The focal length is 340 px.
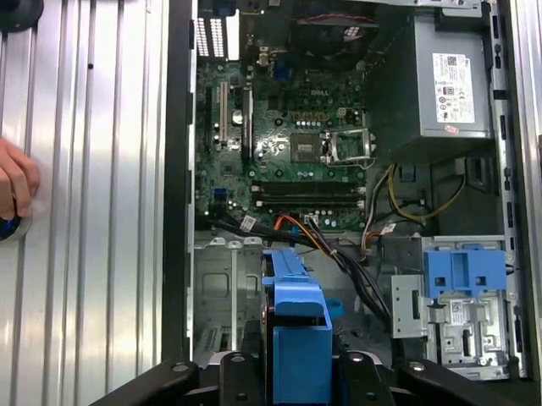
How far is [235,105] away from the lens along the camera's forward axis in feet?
1.566

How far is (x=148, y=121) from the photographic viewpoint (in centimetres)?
48.6

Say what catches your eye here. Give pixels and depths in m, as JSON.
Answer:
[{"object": "disk", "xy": [297, 331], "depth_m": 0.120}]

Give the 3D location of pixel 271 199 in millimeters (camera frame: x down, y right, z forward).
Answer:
(-12, 2, 462)

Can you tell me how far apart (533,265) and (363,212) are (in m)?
0.204

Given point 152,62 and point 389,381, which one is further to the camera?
point 152,62

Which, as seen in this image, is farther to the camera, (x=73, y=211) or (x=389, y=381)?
(x=73, y=211)

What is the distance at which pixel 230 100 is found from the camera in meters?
0.478

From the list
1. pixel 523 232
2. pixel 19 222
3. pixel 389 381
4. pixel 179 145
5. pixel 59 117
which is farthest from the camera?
pixel 59 117

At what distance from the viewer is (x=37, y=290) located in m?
0.448

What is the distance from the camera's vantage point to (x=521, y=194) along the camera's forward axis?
0.339m

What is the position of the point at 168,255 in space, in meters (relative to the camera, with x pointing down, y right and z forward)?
(0.043, -0.091, 0.300)

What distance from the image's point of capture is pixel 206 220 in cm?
43.8

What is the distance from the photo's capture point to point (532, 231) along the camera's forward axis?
1.081ft

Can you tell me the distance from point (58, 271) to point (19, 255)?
56 millimetres

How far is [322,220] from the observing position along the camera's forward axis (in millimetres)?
472

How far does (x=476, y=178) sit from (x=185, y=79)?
31.5cm

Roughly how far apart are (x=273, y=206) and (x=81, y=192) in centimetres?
27.0
